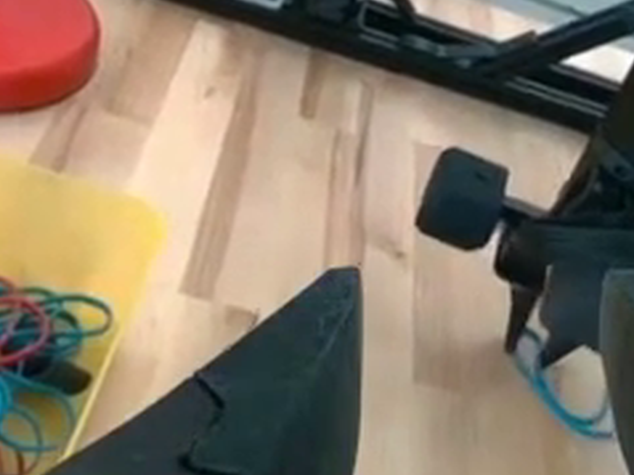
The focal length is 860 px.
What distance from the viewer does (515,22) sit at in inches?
30.95

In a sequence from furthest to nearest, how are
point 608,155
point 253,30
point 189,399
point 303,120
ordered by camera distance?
point 253,30
point 303,120
point 608,155
point 189,399

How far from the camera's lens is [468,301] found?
0.52 metres

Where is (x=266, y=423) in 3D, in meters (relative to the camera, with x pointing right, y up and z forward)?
(-0.004, -0.014, 0.068)

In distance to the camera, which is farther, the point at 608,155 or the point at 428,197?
the point at 428,197

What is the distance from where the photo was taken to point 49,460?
14.95 inches

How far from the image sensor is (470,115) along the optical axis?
2.204 feet

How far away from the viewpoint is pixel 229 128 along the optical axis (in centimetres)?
57.4

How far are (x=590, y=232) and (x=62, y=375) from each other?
254 millimetres

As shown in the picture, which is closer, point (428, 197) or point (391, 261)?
point (428, 197)

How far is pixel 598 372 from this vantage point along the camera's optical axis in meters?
0.51

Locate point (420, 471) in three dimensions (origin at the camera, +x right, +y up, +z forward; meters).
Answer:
(0.052, -0.114, 0.431)

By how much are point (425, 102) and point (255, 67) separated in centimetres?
13.5

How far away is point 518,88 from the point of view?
27.07 inches

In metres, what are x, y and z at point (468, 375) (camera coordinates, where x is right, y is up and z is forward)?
(0.085, -0.076, 0.483)

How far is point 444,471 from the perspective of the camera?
434 mm

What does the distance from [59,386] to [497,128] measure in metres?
0.41

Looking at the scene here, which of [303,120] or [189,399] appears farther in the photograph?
[303,120]

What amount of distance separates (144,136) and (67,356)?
17.5 centimetres

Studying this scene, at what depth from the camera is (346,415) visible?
0.09m

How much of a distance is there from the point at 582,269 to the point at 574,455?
0.11 meters

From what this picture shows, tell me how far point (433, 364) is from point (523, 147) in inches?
9.88

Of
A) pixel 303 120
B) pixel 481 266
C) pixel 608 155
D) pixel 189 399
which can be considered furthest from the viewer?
pixel 303 120
